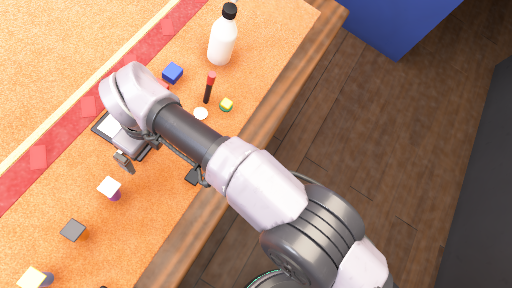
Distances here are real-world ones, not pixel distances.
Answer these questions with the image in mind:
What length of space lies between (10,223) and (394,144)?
177.4 cm

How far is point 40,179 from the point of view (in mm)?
717

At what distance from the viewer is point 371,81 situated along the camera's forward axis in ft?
6.623

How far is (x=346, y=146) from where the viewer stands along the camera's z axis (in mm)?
1810

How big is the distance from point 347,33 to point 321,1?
1063 millimetres

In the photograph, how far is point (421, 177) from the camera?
186.0 cm

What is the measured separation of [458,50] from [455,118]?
0.565m

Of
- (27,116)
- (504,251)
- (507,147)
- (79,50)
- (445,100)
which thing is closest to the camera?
(27,116)

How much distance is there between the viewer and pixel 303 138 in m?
1.761

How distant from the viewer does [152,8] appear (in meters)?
0.943

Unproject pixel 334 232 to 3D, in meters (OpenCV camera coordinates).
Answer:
(0.085, 0.096, 0.361)

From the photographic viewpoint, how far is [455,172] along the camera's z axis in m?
1.931

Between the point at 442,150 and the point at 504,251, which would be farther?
the point at 442,150

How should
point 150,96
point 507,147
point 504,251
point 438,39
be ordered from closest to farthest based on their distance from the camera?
point 150,96 < point 504,251 < point 507,147 < point 438,39

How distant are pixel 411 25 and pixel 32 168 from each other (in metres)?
1.921

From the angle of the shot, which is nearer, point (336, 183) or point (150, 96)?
point (150, 96)

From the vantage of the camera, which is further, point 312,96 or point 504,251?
point 312,96

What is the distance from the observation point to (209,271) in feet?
4.649

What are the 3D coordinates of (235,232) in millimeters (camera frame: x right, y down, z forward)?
(-92, 397, 1501)

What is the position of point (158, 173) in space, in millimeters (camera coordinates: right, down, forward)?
(-228, 69, 784)

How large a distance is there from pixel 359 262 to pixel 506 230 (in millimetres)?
1487

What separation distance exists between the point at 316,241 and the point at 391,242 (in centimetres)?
150.7

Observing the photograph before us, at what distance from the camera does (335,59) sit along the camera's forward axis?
6.594 feet
